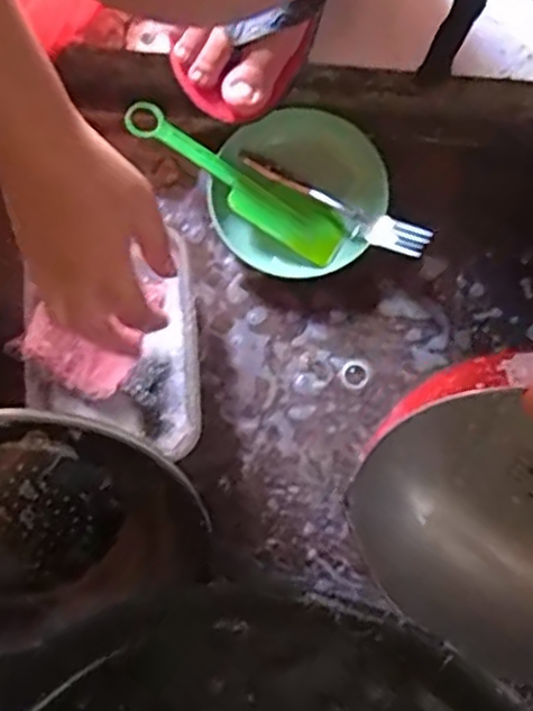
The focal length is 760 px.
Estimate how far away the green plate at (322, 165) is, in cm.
60.4
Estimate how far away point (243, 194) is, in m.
0.586
